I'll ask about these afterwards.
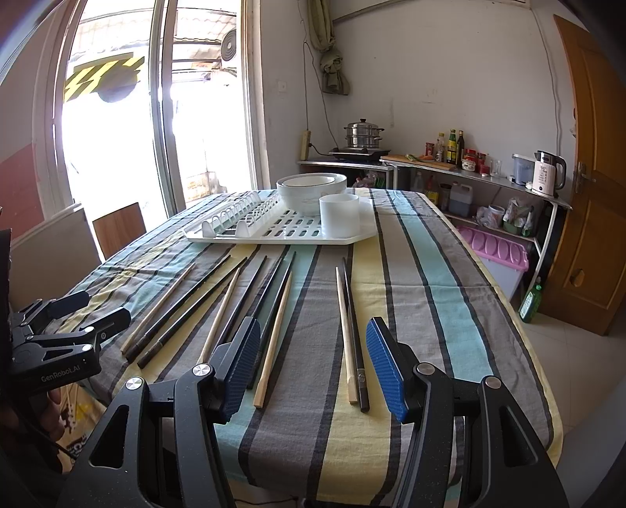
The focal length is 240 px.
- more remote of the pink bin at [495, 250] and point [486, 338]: pink bin at [495, 250]
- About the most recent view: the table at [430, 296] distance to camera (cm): 26.8
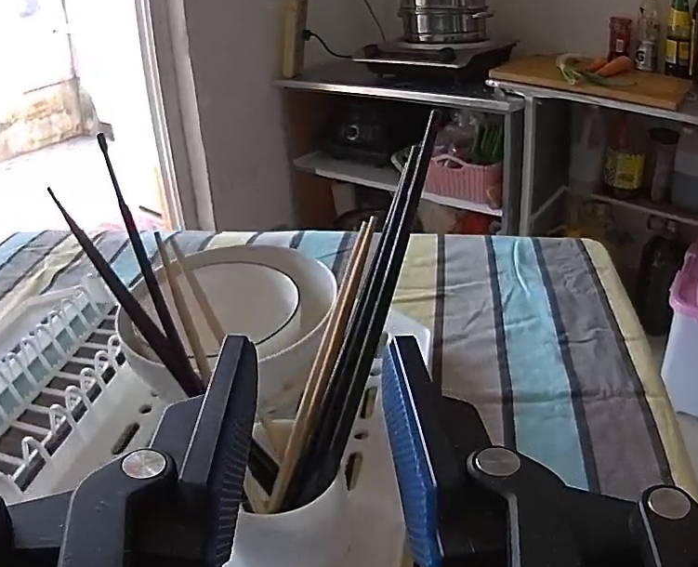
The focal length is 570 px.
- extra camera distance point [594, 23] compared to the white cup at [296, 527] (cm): 112.0
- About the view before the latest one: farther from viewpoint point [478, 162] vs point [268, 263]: point [478, 162]
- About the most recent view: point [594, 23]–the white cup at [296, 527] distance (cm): 155.8
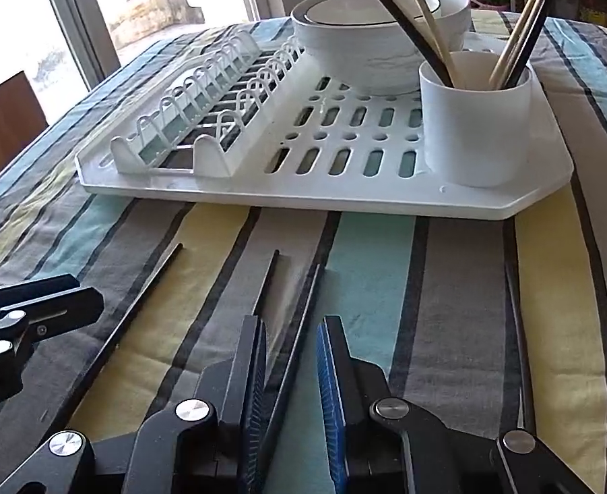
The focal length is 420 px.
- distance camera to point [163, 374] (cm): 19.0
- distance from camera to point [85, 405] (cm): 18.1
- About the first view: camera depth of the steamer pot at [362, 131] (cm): 145.2
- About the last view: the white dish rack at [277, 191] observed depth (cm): 25.8
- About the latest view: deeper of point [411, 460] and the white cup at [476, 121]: white cup at [476, 121]
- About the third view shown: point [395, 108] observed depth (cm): 31.4
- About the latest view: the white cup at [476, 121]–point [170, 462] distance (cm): 20.3
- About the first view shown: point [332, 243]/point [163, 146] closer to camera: point [332, 243]
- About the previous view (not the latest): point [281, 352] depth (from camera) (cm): 33.4
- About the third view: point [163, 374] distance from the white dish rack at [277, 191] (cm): 13.0
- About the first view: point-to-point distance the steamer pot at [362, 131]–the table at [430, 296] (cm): 152.3
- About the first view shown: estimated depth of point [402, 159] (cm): 125.2
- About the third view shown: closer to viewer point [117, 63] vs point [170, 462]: point [170, 462]
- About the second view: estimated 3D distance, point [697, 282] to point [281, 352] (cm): 117.8
